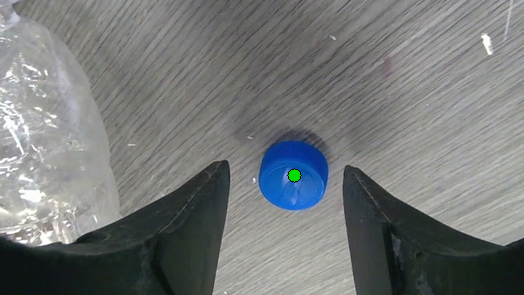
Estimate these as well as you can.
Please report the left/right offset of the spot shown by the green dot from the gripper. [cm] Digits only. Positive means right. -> 0.4
